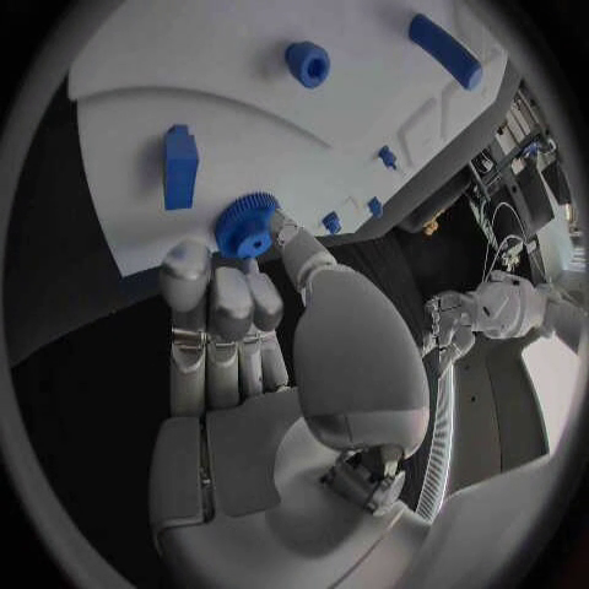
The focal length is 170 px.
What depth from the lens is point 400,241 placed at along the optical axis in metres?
2.42

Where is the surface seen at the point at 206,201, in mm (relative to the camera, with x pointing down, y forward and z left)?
(-50, 97, 56)

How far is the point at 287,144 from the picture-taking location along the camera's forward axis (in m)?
0.09

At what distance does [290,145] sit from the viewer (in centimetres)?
9.3

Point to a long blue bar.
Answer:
(444, 50)

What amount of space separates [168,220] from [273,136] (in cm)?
8.0

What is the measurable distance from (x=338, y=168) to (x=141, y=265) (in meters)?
0.19

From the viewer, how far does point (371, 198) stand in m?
0.23

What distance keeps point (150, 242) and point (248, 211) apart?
76 millimetres

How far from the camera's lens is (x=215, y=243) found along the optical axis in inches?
5.60

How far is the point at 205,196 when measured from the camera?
0.09m

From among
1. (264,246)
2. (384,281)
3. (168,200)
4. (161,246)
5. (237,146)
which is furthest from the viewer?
(384,281)

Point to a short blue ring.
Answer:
(307,63)

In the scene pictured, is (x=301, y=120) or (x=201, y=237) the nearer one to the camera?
(x=301, y=120)

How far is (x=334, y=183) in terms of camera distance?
15.4 centimetres

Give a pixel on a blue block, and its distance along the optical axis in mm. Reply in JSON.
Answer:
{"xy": [179, 166], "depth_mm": 46}

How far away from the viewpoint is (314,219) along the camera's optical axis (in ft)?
0.67

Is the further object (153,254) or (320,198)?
(320,198)

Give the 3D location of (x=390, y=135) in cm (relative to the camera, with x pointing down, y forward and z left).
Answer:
(-12.6, 11.6, -9.9)

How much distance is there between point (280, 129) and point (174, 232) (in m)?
0.09
